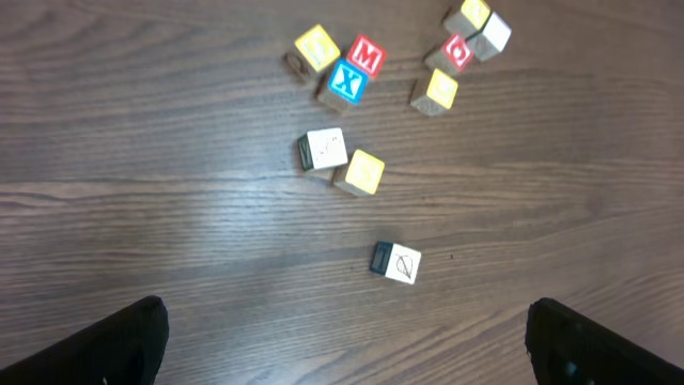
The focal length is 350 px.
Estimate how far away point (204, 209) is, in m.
0.274
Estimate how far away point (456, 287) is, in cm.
36.1
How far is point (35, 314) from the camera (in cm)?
22.9
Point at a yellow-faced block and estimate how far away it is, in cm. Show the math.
Location: (319, 49)
Edges: (306, 32), (329, 63)
Apparent size = √((329 - 306)² + (63 - 32)²) = 39 px
Physical size ≈ 3.1 cm
Depth = focal length × physical size / apparent size = 350 × 3.1 / 39 = 27.8 cm
